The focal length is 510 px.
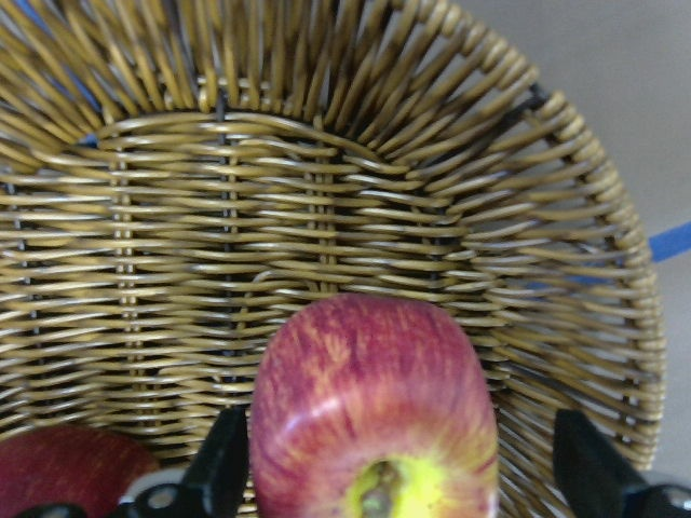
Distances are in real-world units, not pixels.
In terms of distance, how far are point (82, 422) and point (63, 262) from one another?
5.9 centimetres

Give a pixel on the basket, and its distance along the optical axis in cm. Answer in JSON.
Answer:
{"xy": [323, 193], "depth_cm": 15.9}

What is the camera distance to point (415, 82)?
129mm

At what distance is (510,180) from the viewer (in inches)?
5.69

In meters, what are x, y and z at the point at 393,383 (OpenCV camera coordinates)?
(0.009, 0.029, 0.116)

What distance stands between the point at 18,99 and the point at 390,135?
100 mm

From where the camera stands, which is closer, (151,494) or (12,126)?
(151,494)

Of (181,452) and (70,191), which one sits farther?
(181,452)

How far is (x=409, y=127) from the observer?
0.14 m

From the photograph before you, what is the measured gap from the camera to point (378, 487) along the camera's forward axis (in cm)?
12.1

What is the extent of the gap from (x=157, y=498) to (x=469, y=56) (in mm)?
115

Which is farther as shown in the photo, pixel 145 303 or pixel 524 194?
pixel 145 303

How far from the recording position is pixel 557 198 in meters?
0.14

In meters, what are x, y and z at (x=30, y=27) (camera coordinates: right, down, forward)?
(-0.074, -0.053, 0.114)

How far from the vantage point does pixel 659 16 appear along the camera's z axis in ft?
0.49

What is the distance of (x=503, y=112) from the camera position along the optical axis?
0.13 metres

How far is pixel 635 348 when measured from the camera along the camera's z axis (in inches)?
6.00

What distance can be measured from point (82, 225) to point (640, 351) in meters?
0.17

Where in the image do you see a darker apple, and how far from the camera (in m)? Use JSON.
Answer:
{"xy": [64, 469], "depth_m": 0.152}
